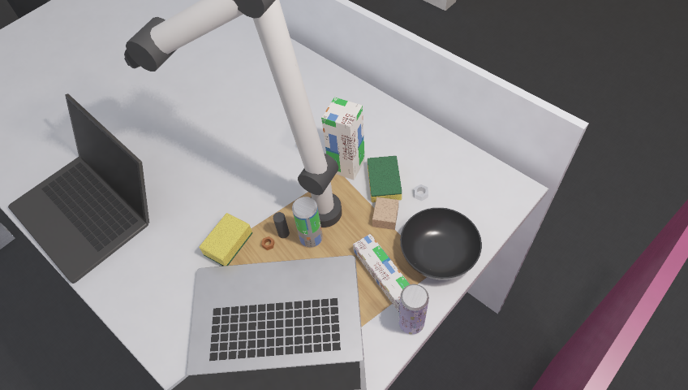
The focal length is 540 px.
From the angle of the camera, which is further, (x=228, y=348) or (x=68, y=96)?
(x=68, y=96)

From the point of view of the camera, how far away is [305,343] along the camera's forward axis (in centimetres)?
109.1

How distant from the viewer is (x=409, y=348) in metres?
1.086

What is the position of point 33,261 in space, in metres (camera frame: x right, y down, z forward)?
(-1.260, 0.268, 2.204)

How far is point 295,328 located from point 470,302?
3.476ft

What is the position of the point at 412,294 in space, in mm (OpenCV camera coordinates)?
(127, 184, 1008)

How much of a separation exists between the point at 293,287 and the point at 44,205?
66.4 cm

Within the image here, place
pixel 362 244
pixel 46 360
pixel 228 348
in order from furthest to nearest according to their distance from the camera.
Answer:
pixel 46 360 > pixel 362 244 > pixel 228 348

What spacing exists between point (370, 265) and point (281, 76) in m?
0.455

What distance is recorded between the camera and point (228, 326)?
1.121m

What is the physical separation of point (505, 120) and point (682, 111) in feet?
5.412

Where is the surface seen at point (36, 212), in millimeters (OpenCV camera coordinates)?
(-744, 42, 1312)

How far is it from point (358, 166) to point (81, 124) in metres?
0.665

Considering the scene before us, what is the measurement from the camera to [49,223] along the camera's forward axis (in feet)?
4.242

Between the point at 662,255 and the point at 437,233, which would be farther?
the point at 437,233

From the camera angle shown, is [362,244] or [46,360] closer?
[362,244]

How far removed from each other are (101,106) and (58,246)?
1.473ft

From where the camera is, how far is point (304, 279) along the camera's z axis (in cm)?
117.2

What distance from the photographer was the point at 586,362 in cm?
79.5

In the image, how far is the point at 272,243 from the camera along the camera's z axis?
4.015ft

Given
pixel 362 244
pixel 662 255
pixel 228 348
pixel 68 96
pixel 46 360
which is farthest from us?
pixel 46 360

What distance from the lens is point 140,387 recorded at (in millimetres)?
1895

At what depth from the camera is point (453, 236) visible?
1.212 meters
